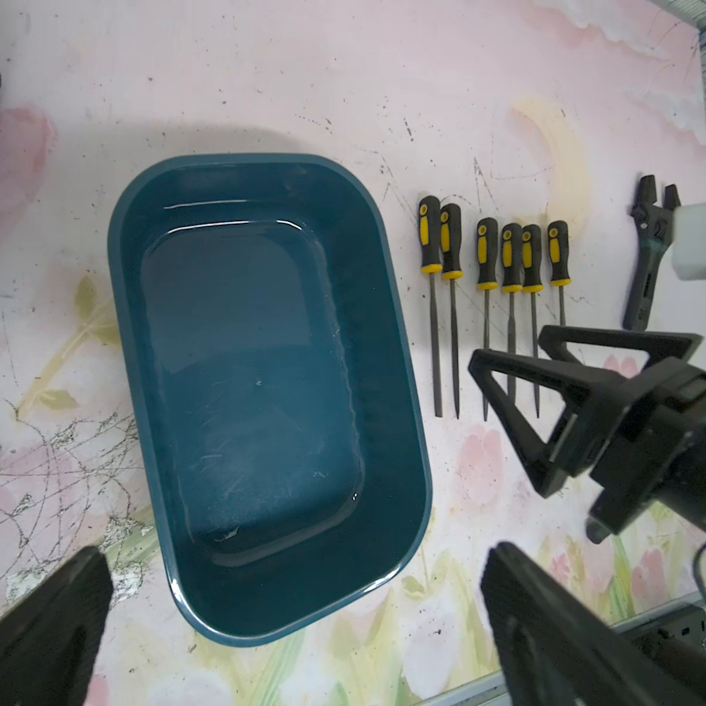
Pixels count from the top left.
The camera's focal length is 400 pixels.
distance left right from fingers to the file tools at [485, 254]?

173 mm right

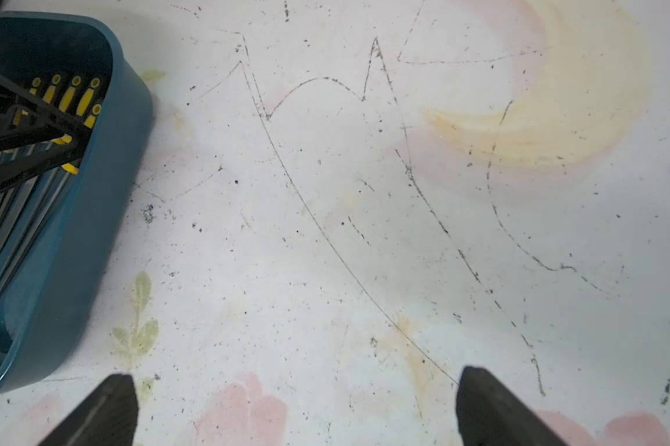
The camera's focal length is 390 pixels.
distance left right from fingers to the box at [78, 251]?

138 mm left

